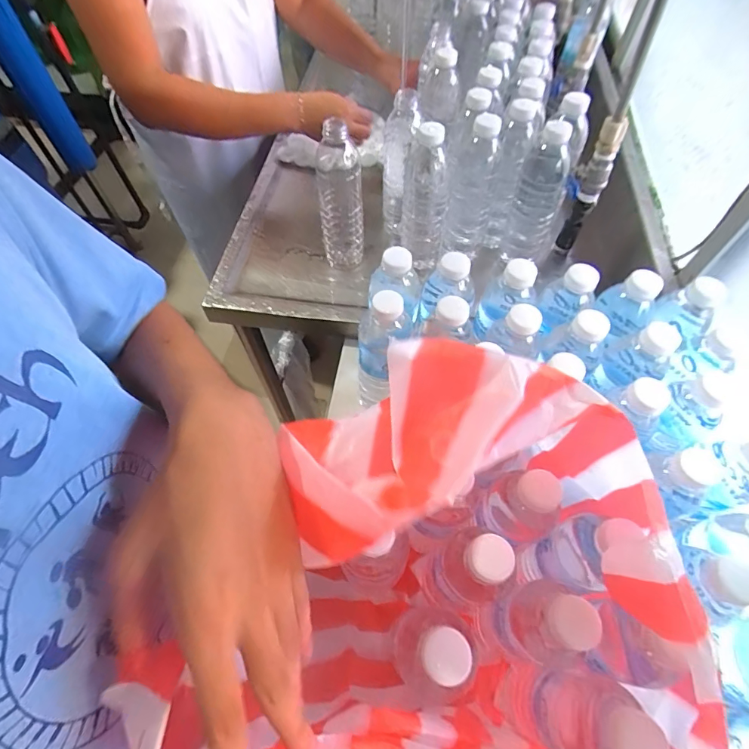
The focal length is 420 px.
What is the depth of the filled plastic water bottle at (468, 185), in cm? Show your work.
Edge pixels: (483, 112), (459, 252)
Physical span: about 19.8 cm
Apparent span = sqrt((483 - 459)^2 + (252 - 112)^2) = 142 px
Depth = focal length * physical span / apparent span = 420 * 19.8 / 142 = 58.6 cm
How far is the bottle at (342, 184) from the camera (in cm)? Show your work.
Edge pixels: (334, 118), (344, 270)
Physical span: about 22.2 cm
Apparent span = sqrt((344 - 334)^2 + (270 - 118)^2) = 152 px
Depth = focal length * physical span / apparent span = 420 * 22.2 / 152 = 61.3 cm
